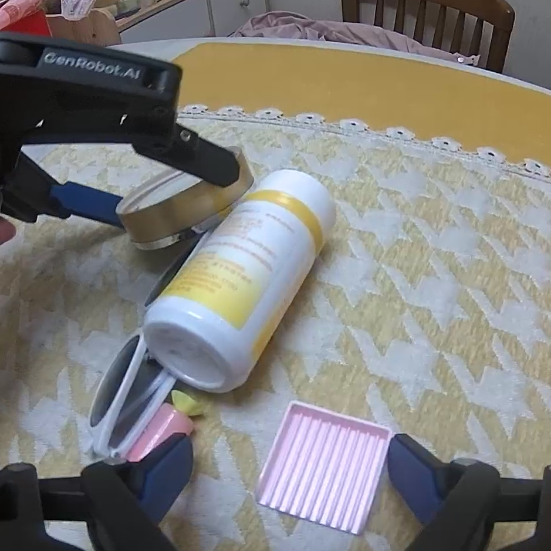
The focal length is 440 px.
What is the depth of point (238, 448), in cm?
17.2
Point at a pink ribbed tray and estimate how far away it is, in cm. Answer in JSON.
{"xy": [323, 465], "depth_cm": 16.3}
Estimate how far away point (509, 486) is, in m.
0.087
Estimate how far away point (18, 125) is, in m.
0.121
